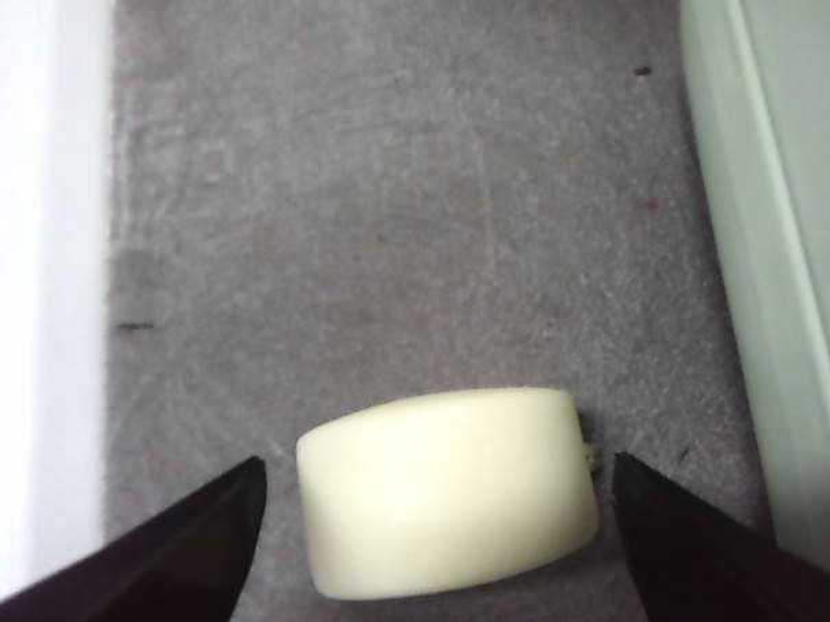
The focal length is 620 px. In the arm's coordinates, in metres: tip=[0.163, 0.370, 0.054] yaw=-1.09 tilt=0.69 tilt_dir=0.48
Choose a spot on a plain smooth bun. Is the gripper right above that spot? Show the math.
Plain smooth bun: at (449, 507)
Where the gripper would land: (443, 476)
Gap right in the picture ≈ 0.001 m
Gap up in the picture ≈ -0.006 m
Picture right, in the arm's axes = (cos(yaw), sin(yaw)) = (cos(-1.09), sin(-1.09)) = (0.462, -0.887)
Picture up, in the arm's axes = (-sin(yaw), cos(yaw)) = (0.887, 0.462)
Move = gap right × picture right + gap up × picture up = 0.001 × (0.462, -0.887) + (-0.006) × (0.887, 0.462) = (-0.005, -0.004) m
Target = tip + move = (0.163, 0.370) + (-0.005, -0.004) = (0.158, 0.366) m
Length of the move = √((-0.005)² + (-0.004)²) = 0.006 m
Lined up (within 0.02 m)? 0.006 < 0.02, so yes
